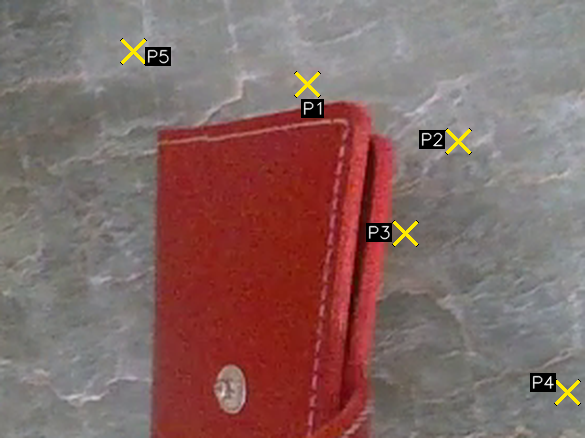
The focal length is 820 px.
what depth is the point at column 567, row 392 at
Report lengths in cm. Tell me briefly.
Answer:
It's about 18.7 cm away.
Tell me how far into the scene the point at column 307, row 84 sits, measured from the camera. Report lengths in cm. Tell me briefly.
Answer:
It's about 19.5 cm away.
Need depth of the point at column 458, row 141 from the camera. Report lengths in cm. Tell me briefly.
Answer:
Looks like 18.9 cm.
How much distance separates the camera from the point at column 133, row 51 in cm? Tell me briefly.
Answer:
Around 20.1 cm.
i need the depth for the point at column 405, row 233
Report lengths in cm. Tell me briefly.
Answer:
Around 19.2 cm.
